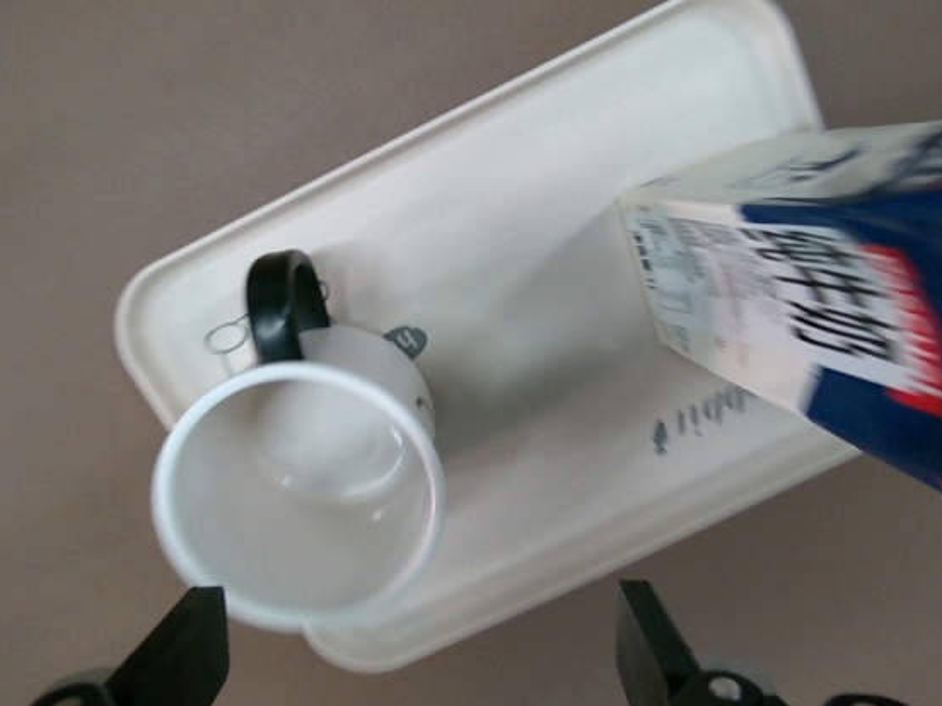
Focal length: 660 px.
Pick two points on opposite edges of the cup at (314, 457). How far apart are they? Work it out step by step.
Real span: about 8.9 cm
Edges: (199, 400), (441, 521)
Apparent span = sqrt((441 - 199)^2 + (521 - 400)^2) = 271 px
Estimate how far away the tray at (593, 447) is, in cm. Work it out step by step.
Real span: about 22.7 cm
Edges: (422, 127), (637, 557)
Apparent span = sqrt((637 - 422)^2 + (557 - 127)^2) = 481 px
Distance = focal length * real span / apparent span = 660 * 22.7 / 481 = 31.1 cm
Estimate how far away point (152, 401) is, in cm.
29.1
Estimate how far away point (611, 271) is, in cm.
29.6
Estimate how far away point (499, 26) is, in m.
0.269
